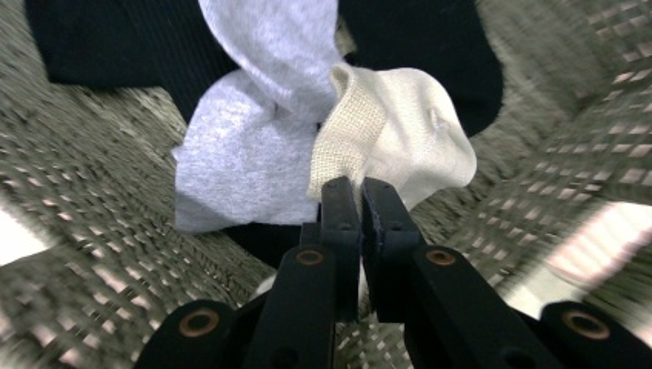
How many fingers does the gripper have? The gripper has two fingers.
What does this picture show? A black robotic gripper is reaching into a woven basket and closing on a piece of white fabric that looks like a sock, with grey and black fabric items beside it.
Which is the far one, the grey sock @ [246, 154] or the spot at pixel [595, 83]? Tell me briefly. The spot at pixel [595, 83] is further.
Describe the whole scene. The view looks down into a woven, greyish-brown basket holding soft fabric items that look like socks, in white, light grey and black. A black two-fingered gripper comes in from the bottom of the view, with its tips at the white fabric. Bright light shows through gaps in the basket's sides.
